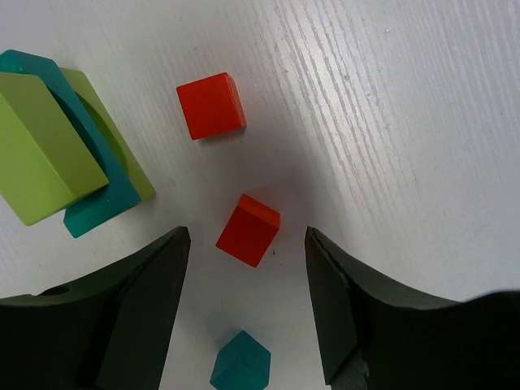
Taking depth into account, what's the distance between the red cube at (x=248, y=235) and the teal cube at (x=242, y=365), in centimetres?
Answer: 8.0 centimetres.
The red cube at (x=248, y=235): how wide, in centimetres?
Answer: 2.4 centimetres.
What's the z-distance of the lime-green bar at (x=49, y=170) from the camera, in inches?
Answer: 4.4 inches.
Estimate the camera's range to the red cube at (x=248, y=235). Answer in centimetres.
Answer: 15.9 centimetres.
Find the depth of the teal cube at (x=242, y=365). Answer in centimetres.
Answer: 18.1 centimetres.
